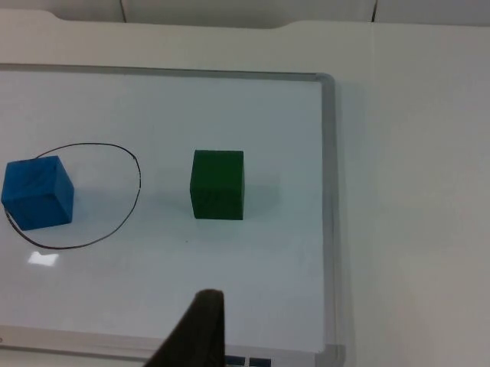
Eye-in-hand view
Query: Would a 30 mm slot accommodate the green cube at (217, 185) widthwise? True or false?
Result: false
